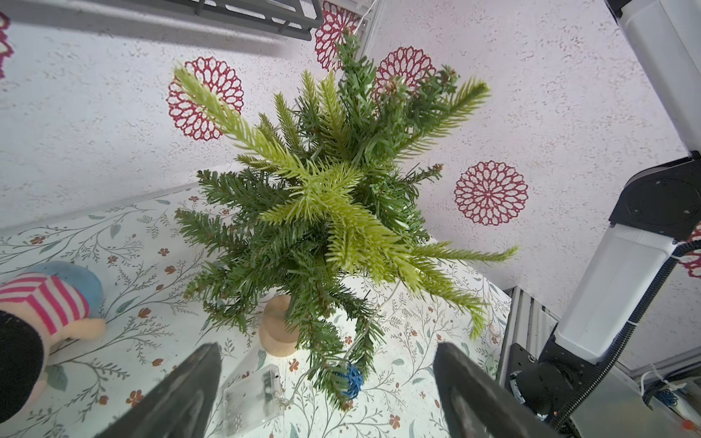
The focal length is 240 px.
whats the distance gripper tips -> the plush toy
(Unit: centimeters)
38.0 centimetres

